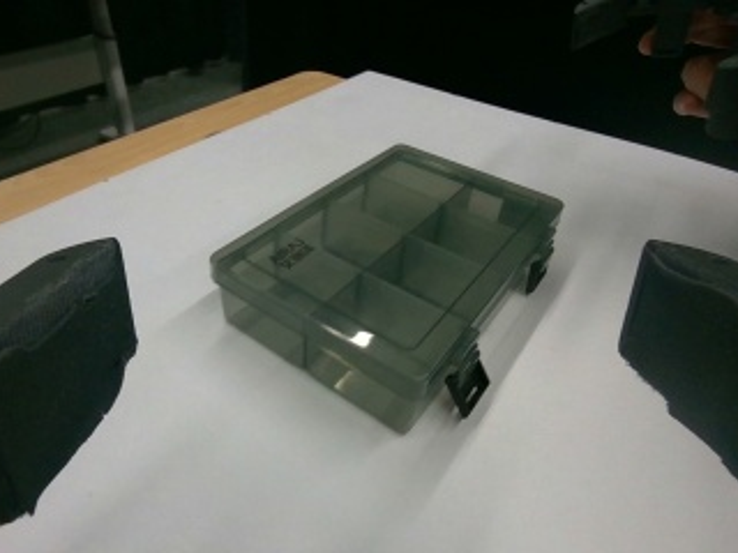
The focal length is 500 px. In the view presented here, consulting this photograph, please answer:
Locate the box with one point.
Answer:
[390, 277]

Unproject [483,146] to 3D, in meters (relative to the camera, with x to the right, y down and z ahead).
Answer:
(0.116, -0.134, 0.522)

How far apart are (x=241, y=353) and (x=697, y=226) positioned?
1.270ft

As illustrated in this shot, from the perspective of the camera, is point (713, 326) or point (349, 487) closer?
point (713, 326)

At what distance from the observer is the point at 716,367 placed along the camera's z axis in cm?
7.3

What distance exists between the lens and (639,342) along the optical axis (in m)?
0.088

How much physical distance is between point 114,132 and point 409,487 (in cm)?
222.3

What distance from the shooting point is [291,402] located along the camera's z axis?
255 mm

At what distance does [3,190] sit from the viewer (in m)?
0.411

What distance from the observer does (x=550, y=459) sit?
0.244m

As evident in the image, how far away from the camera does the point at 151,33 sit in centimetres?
229.0

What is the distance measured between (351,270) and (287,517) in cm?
12.6

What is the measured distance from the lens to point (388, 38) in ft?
3.591

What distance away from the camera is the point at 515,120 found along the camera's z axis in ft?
1.933

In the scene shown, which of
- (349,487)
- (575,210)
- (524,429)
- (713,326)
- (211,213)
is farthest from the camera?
(575,210)

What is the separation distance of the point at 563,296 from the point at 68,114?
2442 millimetres

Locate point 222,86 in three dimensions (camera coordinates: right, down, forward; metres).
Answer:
(-0.752, -0.974, 2.518)

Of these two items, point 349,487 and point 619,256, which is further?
point 619,256
